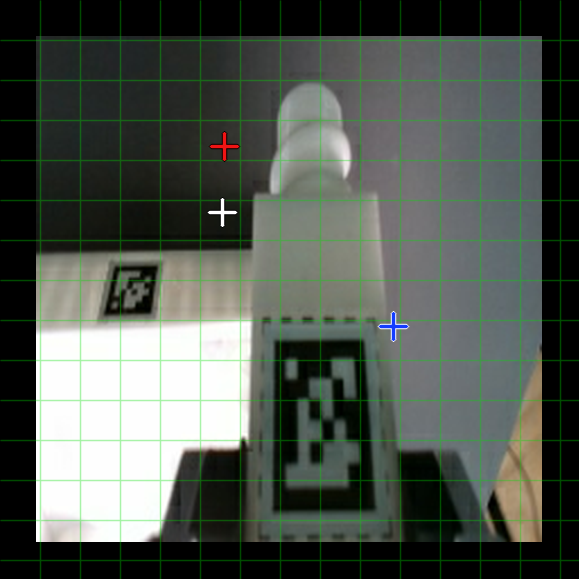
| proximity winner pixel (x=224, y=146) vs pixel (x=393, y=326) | pixel (x=224, y=146) |
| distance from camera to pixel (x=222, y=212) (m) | 0.18 |
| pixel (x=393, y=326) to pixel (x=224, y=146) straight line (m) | 0.12 |
